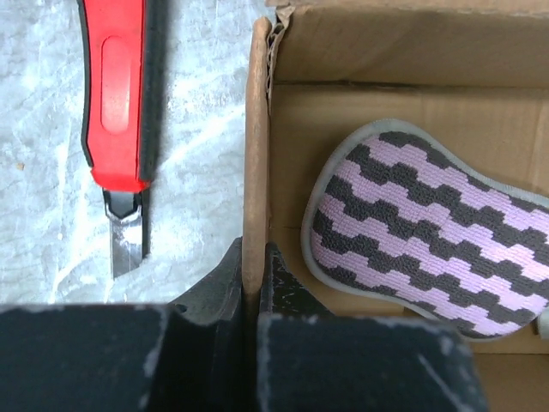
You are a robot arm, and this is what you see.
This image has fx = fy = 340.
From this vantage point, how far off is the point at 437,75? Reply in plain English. It's roughly 16 centimetres from the lens.
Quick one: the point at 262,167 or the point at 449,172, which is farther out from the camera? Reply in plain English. Looks like the point at 449,172.
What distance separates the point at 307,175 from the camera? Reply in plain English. 18 centimetres or so.
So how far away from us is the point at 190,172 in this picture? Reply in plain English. About 19 centimetres from the camera.
